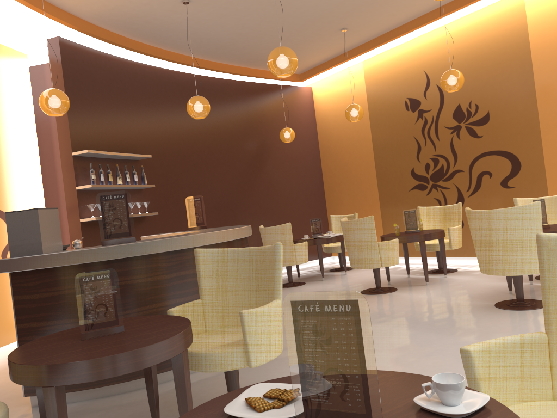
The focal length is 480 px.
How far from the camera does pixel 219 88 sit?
352 inches

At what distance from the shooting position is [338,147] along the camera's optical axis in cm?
1001

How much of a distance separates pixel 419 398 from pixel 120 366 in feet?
4.46

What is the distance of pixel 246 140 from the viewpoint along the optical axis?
30.5 feet

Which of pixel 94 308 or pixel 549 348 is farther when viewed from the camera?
pixel 94 308

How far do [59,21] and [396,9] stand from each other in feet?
15.4

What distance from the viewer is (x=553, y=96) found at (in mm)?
6576

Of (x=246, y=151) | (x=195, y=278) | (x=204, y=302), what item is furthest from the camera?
(x=246, y=151)

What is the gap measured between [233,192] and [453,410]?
26.2ft

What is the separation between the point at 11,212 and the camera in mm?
3568

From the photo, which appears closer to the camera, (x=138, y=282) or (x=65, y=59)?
(x=138, y=282)

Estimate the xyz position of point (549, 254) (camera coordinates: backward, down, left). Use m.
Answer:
(-1.67, 0.16, -0.94)

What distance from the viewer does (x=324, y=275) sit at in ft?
27.8

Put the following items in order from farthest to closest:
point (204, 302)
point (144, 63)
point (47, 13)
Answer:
point (144, 63), point (47, 13), point (204, 302)

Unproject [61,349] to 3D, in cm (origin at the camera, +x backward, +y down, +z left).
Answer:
(-227, 66, 102)

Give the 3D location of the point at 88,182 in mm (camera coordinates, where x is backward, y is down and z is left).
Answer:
(-6453, -360, 2543)

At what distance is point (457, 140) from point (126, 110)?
206 inches

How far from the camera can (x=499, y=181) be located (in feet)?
24.0

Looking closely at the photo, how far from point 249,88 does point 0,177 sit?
193 inches

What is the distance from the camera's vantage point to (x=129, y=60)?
7431mm

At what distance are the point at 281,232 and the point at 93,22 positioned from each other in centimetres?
391

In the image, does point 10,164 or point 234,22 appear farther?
point 234,22

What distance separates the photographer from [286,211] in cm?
980
